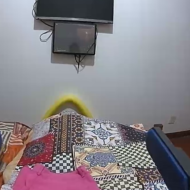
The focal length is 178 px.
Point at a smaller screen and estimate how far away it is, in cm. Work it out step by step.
Position in the image: (74, 37)
Opposite edges: (52, 37), (95, 39)
Span in pixels = √((95 − 52)² + (39 − 37)²) = 43 px
Real span ≈ 39.0 cm
Depth = focal length × real span ÷ span in pixels = 178 × 39.0 ÷ 43 = 161.4 cm
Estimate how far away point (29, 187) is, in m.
0.443
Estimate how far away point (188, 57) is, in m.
1.787
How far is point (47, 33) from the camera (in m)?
1.653
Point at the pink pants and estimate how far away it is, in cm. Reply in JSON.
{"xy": [54, 188], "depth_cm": 45.4}
